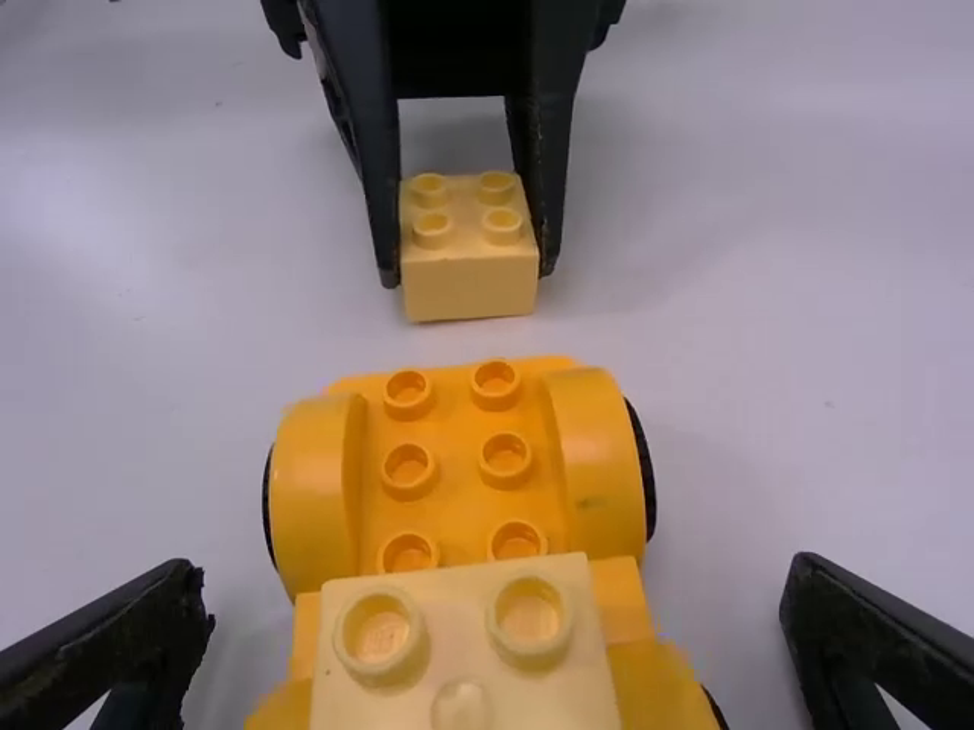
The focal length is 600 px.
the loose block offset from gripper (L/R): left 6 mm
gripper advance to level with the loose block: 67 mm
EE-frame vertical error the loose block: up 29 mm
